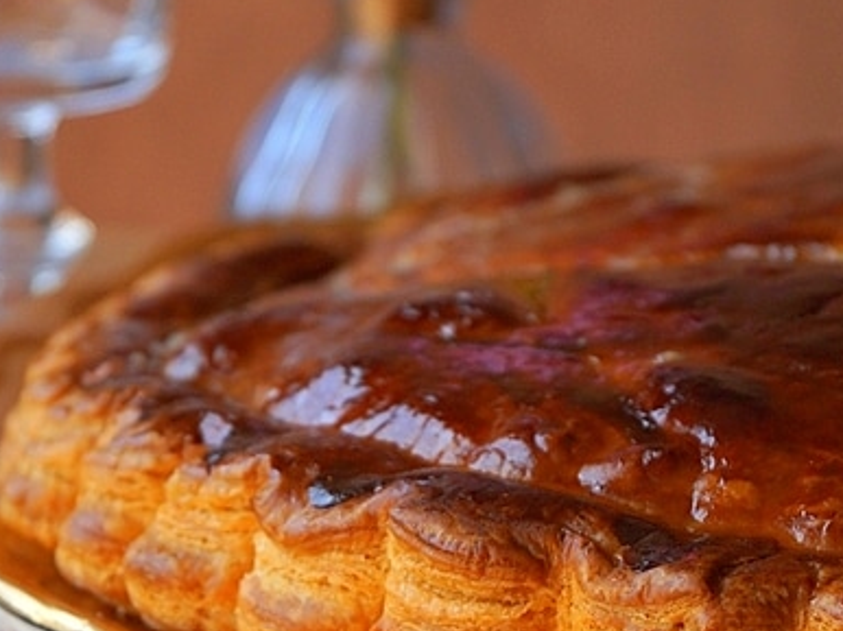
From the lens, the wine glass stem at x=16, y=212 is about 1.005 m away.
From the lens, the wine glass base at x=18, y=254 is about 1.004 m away.
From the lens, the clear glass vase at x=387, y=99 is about 1.079 m away.
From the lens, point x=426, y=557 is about 0.665 m away.
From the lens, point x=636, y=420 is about 0.688 m away.
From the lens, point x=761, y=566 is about 0.655 m away.
